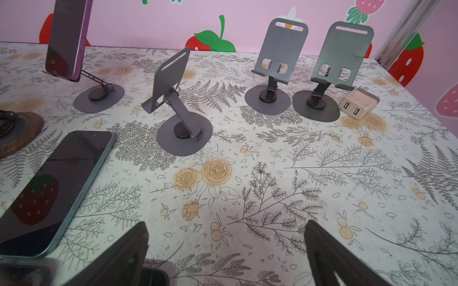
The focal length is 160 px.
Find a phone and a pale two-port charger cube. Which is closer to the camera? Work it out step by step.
Phone: at (35, 219), depth ≈ 16.8 cm
Pale two-port charger cube: at (358, 103), depth ≈ 26.4 cm
Depths: 16.8 < 26.4
Answer: phone
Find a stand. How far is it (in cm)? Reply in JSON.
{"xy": [269, 100], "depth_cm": 29.5}
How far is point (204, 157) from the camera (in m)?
0.228
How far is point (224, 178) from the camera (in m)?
0.208
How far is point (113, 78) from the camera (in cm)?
34.7
